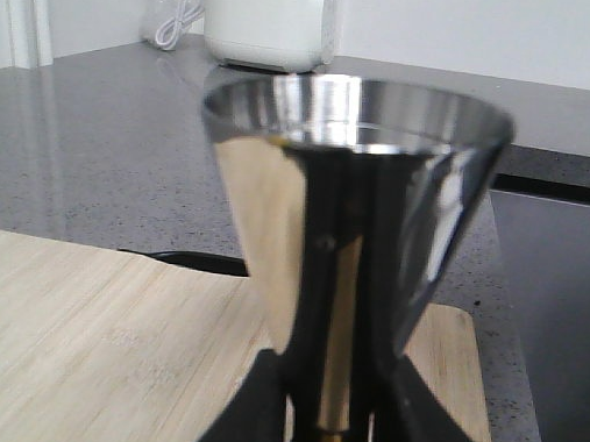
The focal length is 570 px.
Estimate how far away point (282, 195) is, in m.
0.074
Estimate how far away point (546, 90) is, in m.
1.129
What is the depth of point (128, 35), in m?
1.044
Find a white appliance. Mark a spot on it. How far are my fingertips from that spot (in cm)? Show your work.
Where the fingertips would meet: at (332, 392), depth ≈ 11.6 cm
White appliance: at (268, 21), depth ≈ 89.6 cm
Ahead = object depth - fingertip depth = 89.6 - 11.6 = 78.0 cm
Right of the fingertips ≈ -10.3 cm
Down from the fingertips ≈ -35.7 cm
Straight-line distance = √(ahead² + right² + down²) = √(78.0² + (-10.3)² + (-35.7)²) = 86.4 cm
